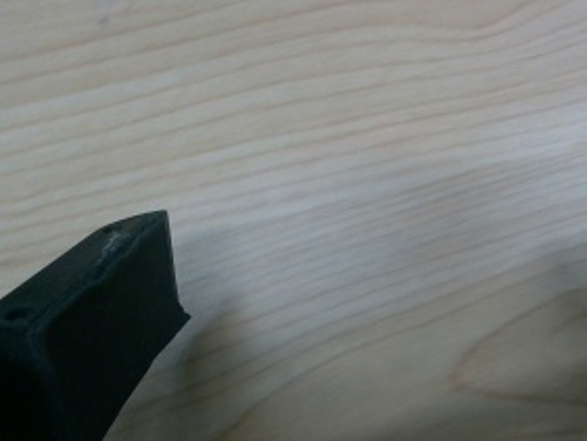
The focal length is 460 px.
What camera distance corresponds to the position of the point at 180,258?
0.115m

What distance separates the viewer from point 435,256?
4.03 inches

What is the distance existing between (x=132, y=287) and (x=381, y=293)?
52 mm

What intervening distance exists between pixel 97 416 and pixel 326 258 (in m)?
0.056

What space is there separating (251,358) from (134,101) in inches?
3.39

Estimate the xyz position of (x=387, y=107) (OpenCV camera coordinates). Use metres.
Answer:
(0.026, -0.031, 0.124)

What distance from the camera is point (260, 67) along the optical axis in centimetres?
13.9

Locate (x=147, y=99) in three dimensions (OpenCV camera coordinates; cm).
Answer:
(-4.3, -3.6, 14.1)

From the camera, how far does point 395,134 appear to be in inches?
4.71

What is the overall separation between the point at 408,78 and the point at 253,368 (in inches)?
3.48

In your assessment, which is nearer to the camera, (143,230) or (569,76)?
(143,230)

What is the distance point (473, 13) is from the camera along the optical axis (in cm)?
13.5

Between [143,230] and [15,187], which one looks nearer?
[143,230]

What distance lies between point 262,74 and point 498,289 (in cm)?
9.1

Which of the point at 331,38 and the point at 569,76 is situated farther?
the point at 331,38

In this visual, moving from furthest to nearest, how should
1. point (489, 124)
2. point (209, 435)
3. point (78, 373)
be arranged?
point (489, 124) → point (209, 435) → point (78, 373)

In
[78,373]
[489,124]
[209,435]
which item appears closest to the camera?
[78,373]

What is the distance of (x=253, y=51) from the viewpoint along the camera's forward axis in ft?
0.469

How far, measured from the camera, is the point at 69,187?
0.131 meters

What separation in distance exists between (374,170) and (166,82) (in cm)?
7.1

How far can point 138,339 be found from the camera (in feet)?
0.263

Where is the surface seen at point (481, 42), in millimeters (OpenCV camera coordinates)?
(56, -53, 129)

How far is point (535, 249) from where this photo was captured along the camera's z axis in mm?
98
